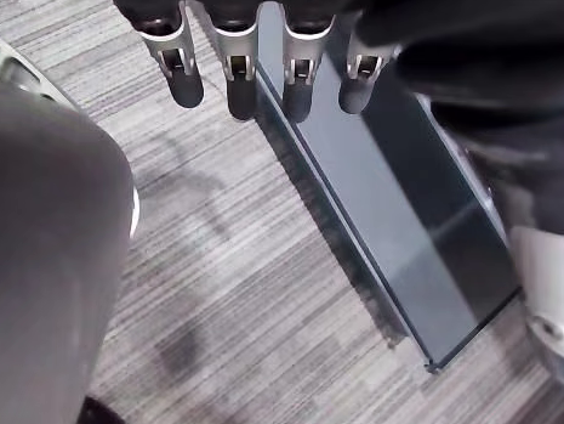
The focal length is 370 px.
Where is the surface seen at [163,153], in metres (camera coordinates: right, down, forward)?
(-0.189, -0.093, 0.586)

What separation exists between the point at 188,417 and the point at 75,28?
0.62m

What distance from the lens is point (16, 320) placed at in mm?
133

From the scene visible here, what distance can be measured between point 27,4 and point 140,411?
62.2 cm

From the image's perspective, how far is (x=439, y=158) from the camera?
570mm

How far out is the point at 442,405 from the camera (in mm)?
742

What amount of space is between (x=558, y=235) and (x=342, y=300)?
2.045ft

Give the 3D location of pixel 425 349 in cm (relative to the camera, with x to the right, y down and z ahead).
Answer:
(21.3, 20.3, 55.6)

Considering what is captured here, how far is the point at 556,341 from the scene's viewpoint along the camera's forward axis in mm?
104

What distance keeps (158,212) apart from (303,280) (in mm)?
274

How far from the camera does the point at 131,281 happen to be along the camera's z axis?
0.57m

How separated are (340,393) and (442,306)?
252 mm

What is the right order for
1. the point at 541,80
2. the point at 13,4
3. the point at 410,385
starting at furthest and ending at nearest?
the point at 410,385
the point at 13,4
the point at 541,80

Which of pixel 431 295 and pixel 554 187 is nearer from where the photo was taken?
pixel 554 187

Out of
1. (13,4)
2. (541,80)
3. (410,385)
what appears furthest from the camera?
(410,385)

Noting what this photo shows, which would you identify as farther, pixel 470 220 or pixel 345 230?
pixel 470 220

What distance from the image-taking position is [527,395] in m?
0.82

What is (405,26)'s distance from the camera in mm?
66

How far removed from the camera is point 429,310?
1.841ft

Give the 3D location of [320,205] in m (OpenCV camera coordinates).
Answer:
(0.071, -0.011, 0.669)

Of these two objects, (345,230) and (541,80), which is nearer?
(541,80)

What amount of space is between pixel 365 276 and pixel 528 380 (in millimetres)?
474

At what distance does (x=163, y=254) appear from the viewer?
1.928 ft
